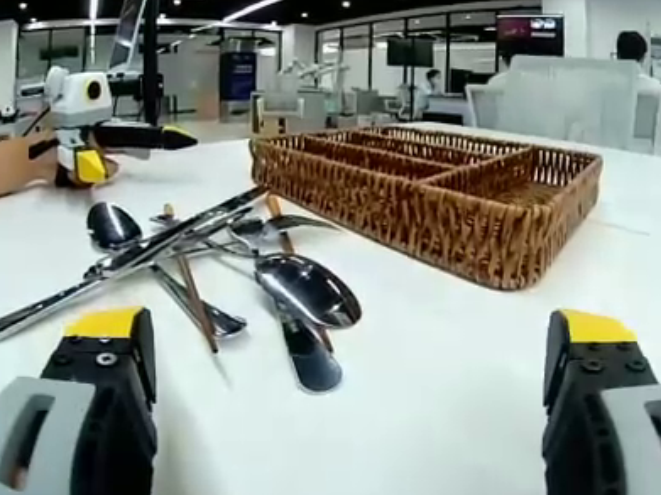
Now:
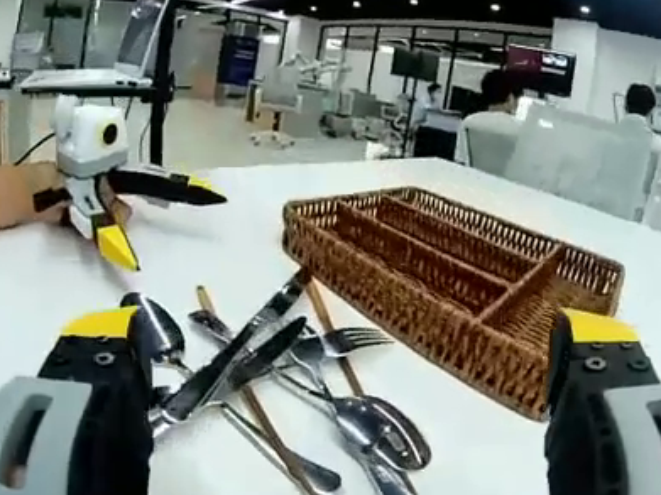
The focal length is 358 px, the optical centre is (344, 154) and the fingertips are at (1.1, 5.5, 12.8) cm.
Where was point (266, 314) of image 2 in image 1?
[218, 209]
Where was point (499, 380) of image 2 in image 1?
[446, 246]
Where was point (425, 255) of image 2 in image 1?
[381, 160]
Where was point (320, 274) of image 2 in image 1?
[280, 190]
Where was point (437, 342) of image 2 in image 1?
[381, 219]
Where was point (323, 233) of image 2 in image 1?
[279, 148]
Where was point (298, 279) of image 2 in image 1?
[256, 191]
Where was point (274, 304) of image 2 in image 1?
[229, 203]
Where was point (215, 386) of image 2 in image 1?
[151, 252]
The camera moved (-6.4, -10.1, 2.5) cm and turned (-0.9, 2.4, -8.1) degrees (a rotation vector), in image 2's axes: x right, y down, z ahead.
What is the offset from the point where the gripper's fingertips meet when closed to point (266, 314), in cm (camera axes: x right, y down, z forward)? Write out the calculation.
Match in image 1: (218, 209)
Lens distortion: too large to triangulate
Depth by eye ≈ 26.0 cm
Right of the camera ≈ -6.2 cm
Down from the camera ≈ 12.8 cm
From the fingertips = (right, down, depth) - fingertips = (-6.2, 12.8, 26.0) - (1.1, 5.5, 12.8) = (-7.3, 7.3, 13.2) cm
Would the fingertips close on that exact spot? no
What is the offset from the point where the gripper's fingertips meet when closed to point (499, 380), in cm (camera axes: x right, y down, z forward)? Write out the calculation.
Match in image 1: (446, 246)
Lens distortion: too large to triangulate
Depth by eye ≈ 20.0 cm
Right of the camera ≈ 11.1 cm
Down from the camera ≈ 16.3 cm
From the fingertips = (right, down, depth) - fingertips = (11.1, 16.3, 20.0) - (1.1, 5.5, 12.8) = (10.0, 10.8, 7.2) cm
Would the fingertips close on that exact spot? no
